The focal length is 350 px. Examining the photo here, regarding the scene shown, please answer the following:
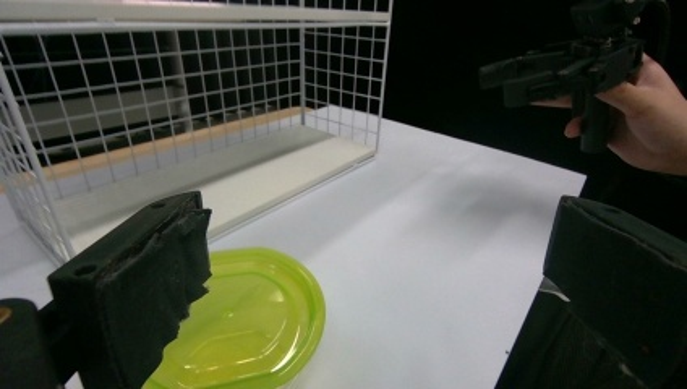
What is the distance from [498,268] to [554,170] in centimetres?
29.5

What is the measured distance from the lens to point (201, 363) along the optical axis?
0.159m

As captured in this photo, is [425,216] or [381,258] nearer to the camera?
[381,258]

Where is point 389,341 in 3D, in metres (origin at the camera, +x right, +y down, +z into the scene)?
(0.033, 0.105, 0.251)

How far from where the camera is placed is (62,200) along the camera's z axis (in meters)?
0.357

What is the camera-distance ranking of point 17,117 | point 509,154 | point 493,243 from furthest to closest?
point 509,154
point 493,243
point 17,117

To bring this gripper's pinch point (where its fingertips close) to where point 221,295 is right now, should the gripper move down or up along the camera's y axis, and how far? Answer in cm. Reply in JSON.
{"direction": "down", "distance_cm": 5.1}

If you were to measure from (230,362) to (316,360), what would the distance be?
8.8 cm

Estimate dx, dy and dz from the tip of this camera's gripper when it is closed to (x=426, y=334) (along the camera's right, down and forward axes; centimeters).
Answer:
(5.2, 9.6, 14.5)

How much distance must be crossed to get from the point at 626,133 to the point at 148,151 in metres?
0.580

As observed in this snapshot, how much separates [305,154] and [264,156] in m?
0.056

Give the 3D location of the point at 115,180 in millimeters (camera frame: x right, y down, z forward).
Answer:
(-267, -17, 409)

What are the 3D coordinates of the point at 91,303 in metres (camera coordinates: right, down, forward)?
(-0.041, 0.018, 0.057)

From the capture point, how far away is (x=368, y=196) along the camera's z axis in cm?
43.5

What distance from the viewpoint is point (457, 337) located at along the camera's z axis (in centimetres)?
25.7

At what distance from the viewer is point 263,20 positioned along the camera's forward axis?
315 millimetres

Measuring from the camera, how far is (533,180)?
1.650ft

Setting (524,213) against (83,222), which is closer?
(83,222)

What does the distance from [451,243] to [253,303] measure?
9.00 inches

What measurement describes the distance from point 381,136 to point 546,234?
321mm

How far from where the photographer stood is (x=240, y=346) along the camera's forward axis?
170mm

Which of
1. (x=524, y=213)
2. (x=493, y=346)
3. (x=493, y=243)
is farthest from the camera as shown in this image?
(x=524, y=213)

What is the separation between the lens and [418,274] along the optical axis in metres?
0.316

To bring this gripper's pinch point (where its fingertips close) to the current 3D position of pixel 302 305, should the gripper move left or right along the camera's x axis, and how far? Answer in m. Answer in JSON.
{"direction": "left", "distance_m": 0.033}

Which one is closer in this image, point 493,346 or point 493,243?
point 493,346

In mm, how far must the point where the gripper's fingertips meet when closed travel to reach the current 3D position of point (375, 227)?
266

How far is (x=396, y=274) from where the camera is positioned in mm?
314
